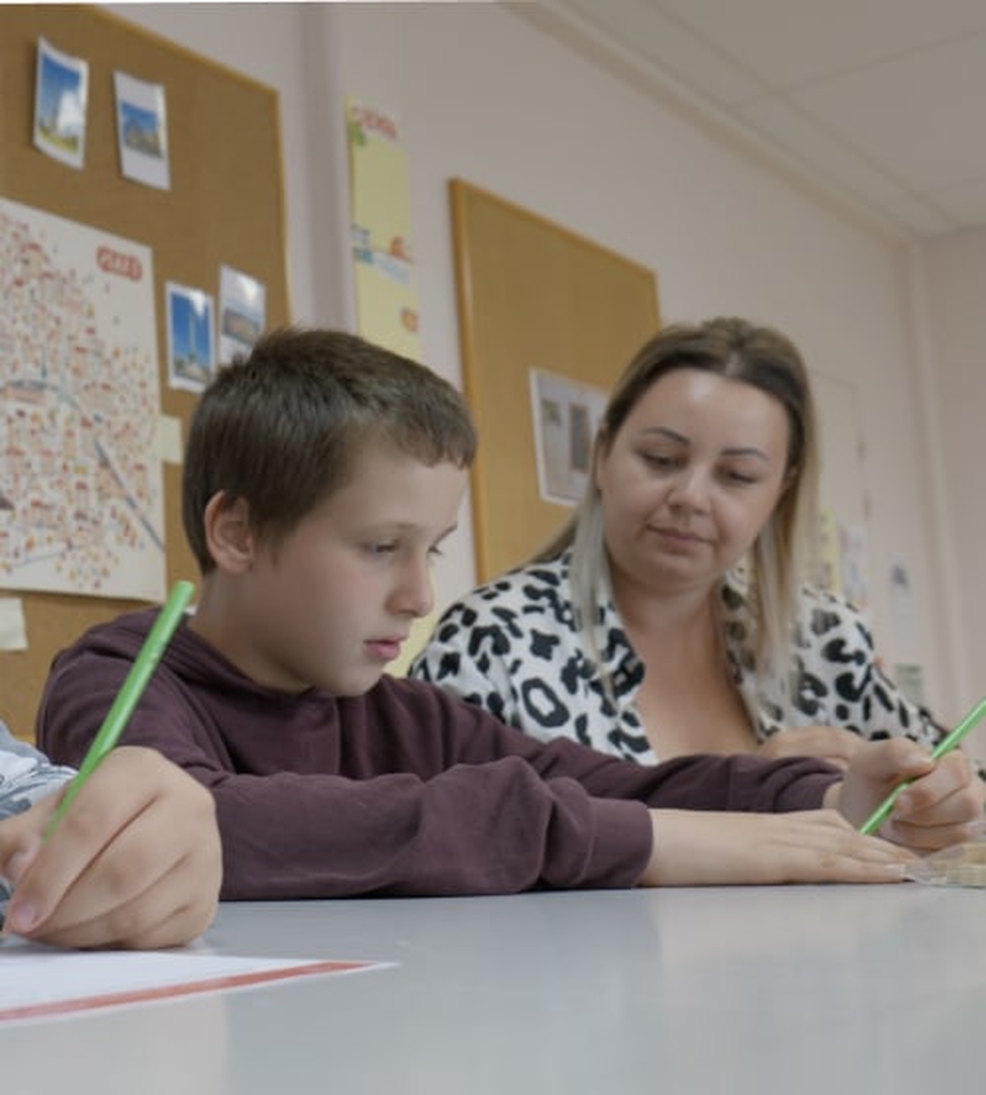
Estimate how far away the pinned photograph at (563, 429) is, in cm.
345.1
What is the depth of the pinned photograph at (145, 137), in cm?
244.3
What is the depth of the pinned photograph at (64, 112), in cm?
229.3
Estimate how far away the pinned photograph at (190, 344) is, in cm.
247.1
